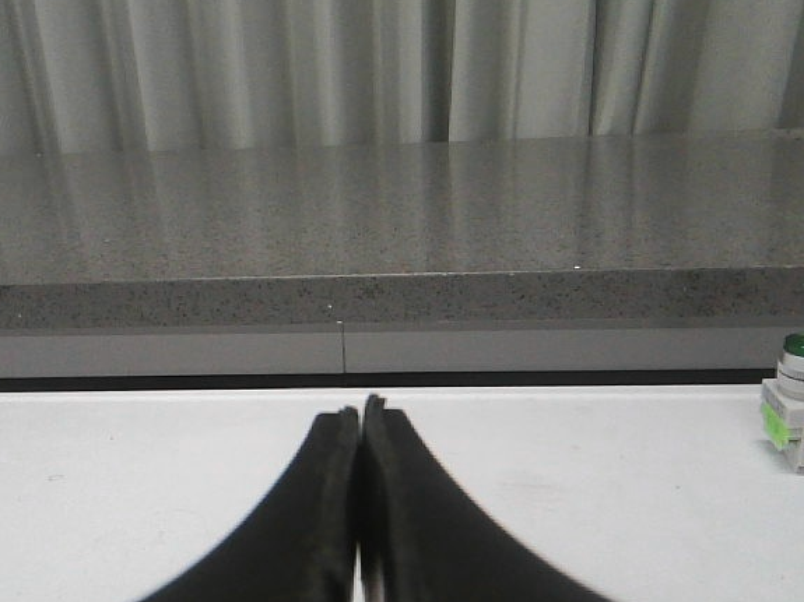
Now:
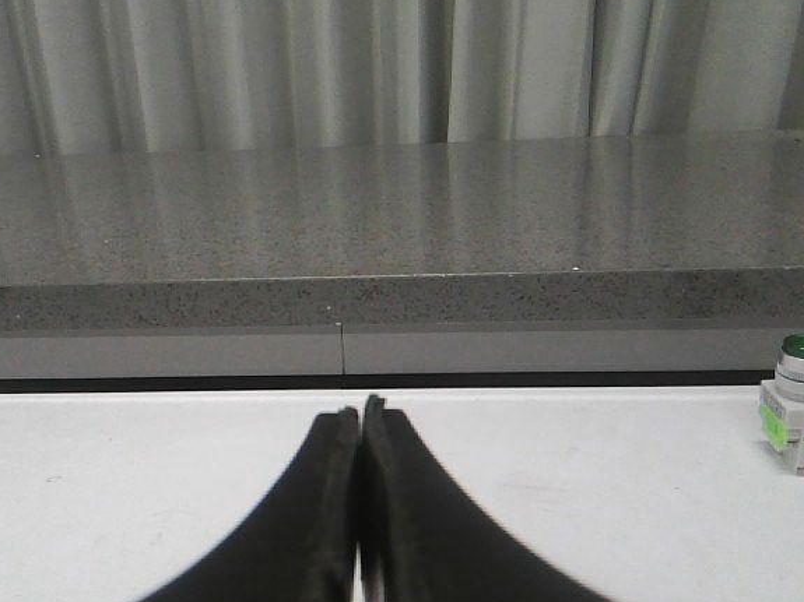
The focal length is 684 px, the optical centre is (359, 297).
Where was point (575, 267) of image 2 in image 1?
[576, 266]
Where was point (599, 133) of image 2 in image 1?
[600, 132]
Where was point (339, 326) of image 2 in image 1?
[340, 324]
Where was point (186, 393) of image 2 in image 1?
[187, 391]
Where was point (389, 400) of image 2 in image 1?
[389, 399]
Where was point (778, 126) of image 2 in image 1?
[778, 125]
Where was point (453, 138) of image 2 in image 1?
[454, 138]
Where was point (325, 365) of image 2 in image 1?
[326, 364]
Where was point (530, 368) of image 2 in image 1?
[531, 367]
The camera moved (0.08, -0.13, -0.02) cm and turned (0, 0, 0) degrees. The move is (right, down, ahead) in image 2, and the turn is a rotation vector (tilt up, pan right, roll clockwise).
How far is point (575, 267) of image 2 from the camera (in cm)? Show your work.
Same point in image 1: (576, 266)
Lens distortion: small
Corrected for the turn = (576, 266) rotated by (0, 0, 0) degrees = (576, 266)
Shift in x = 576 - 575 = 1 px, too small to triangulate
Estimated depth ~ 50.4 cm
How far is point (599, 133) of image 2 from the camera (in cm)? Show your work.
Same point in image 1: (600, 132)
Lens distortion: small
Corrected for the turn = (600, 132) rotated by (0, 0, 0) degrees = (600, 132)
Shift in x = 600 - 599 = 1 px, too small to triangulate
Estimated depth ~ 105.9 cm
